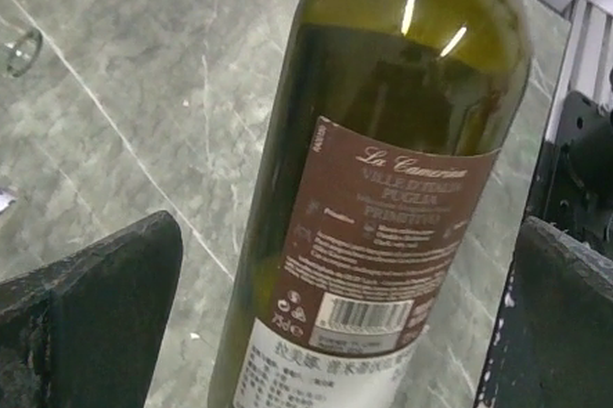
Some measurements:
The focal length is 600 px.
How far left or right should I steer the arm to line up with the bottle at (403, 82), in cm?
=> 1.4 centimetres to the right
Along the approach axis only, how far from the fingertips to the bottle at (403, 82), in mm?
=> 33 millimetres
